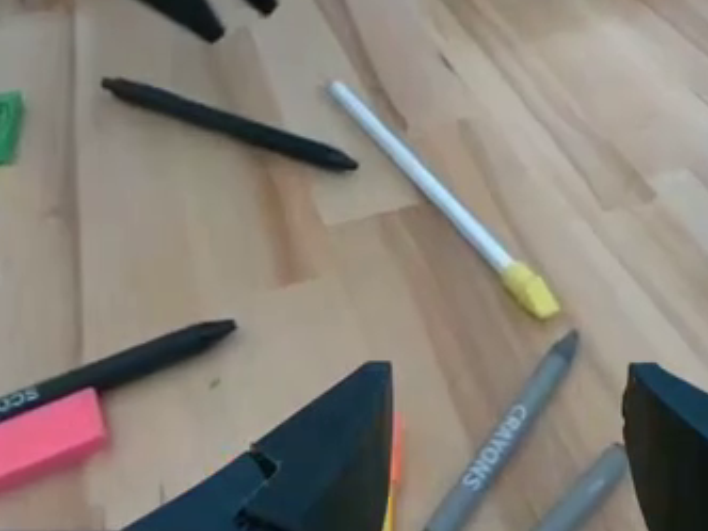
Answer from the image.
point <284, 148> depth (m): 0.315
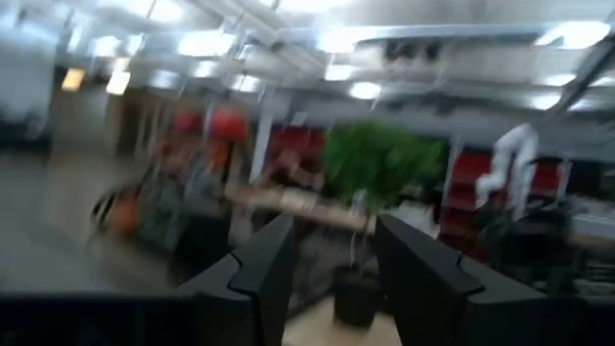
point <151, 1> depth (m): 3.568
